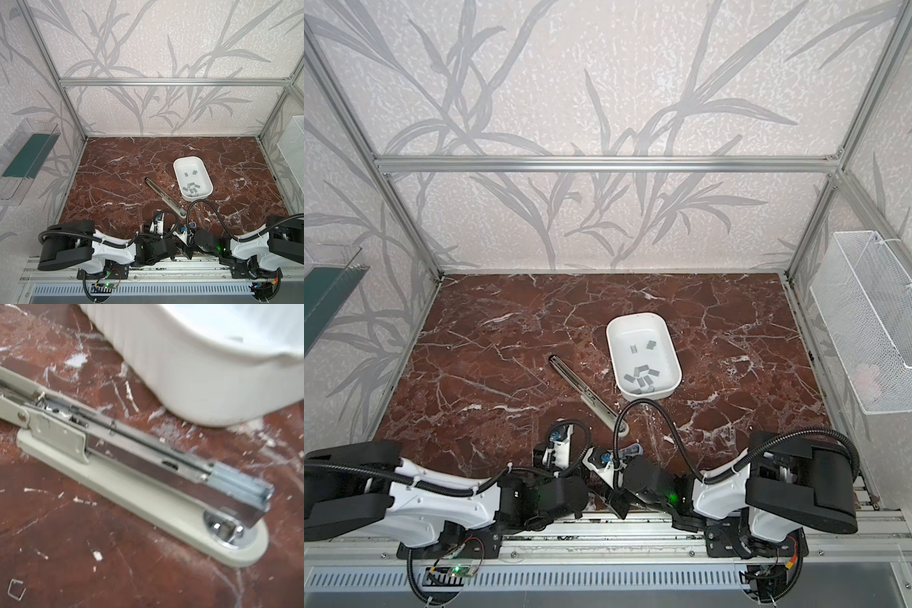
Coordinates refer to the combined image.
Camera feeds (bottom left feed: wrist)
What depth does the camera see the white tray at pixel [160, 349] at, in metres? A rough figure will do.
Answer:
0.21
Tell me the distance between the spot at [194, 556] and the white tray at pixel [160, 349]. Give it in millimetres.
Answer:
120
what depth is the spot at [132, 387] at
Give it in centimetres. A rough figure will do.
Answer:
25
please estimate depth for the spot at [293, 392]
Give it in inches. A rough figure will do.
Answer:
10
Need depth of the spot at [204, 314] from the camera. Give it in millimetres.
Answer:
333
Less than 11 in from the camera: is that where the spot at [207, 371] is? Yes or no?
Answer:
Yes
